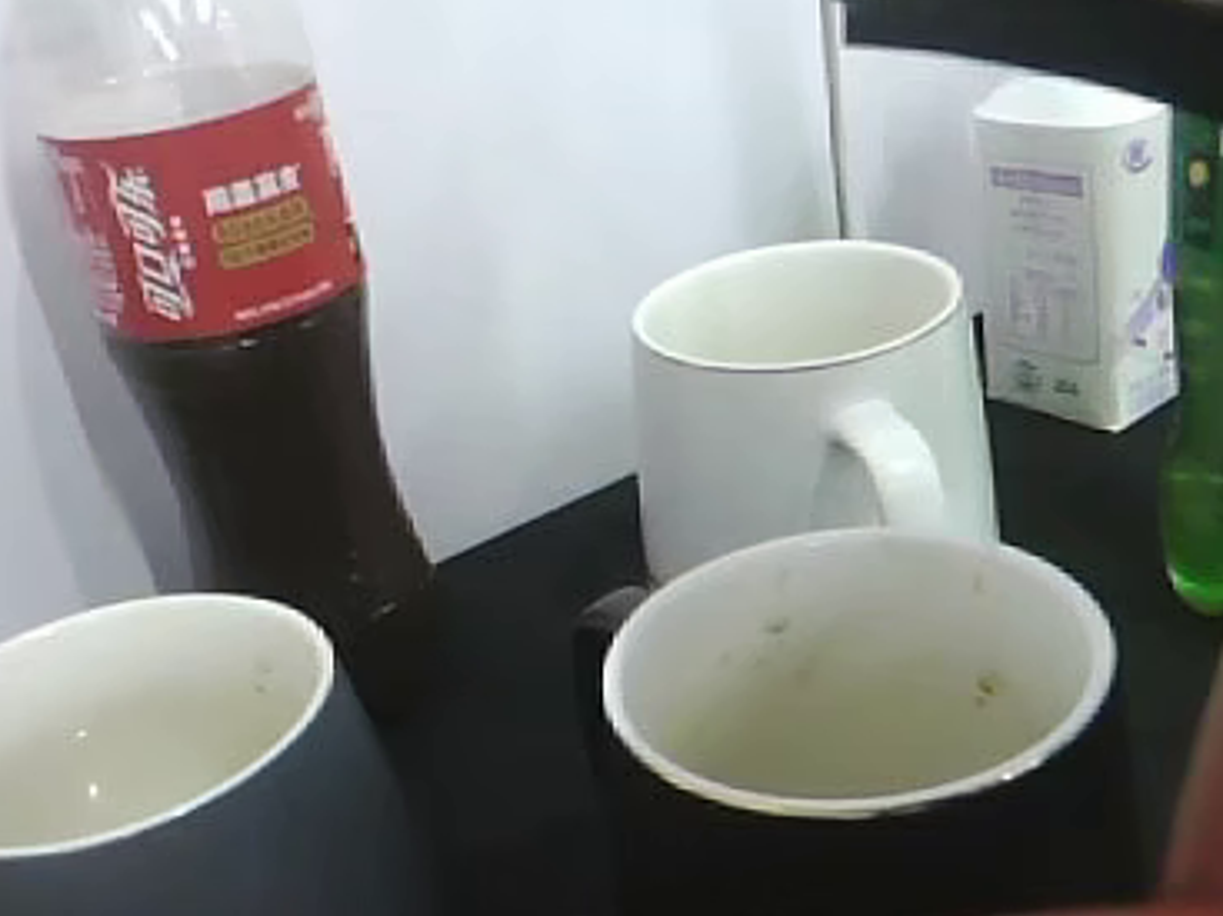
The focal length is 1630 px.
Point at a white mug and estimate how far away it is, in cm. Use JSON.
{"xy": [808, 398], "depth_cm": 35.9}
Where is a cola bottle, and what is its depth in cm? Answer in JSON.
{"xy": [224, 304], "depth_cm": 34.6}
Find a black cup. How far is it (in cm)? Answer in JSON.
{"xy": [864, 737], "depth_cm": 29.8}
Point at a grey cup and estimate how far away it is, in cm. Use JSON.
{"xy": [158, 887], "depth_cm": 25.0}
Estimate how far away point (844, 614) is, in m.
0.291
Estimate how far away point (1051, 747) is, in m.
0.232
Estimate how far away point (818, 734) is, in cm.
29.9
